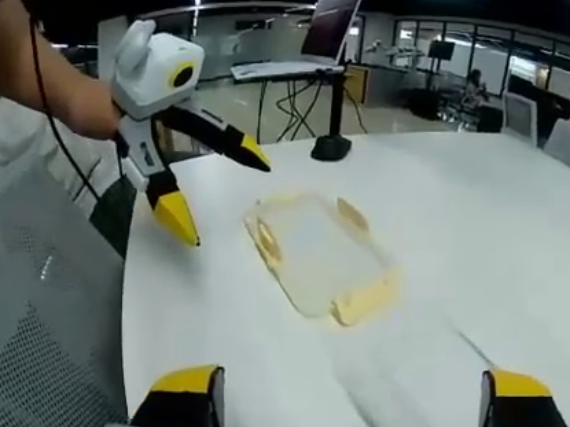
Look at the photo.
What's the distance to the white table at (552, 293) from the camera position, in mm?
208
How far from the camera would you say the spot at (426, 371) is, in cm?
17.0
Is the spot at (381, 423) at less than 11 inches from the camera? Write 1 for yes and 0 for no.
1
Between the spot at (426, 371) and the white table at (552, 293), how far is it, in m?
0.199
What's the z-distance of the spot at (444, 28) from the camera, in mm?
3992
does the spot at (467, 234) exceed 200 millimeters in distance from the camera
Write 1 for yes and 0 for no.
1
